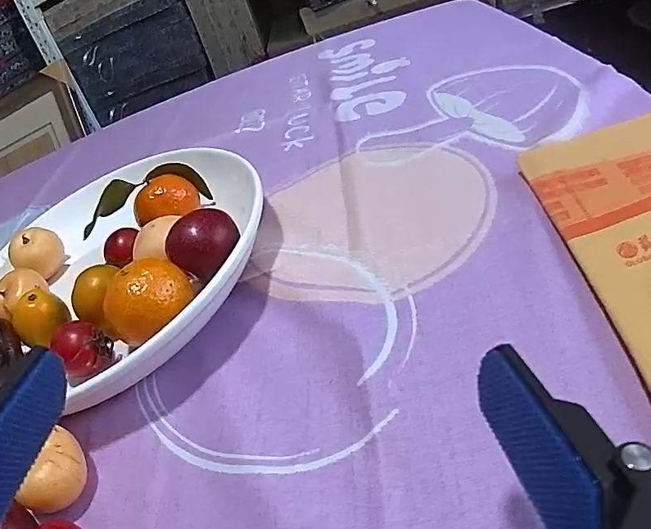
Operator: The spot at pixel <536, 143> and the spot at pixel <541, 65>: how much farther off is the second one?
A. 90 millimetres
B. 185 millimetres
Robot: A
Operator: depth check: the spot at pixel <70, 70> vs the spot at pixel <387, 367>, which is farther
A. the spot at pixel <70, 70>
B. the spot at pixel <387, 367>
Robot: A
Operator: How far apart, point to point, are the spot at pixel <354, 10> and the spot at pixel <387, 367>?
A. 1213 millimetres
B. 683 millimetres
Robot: A
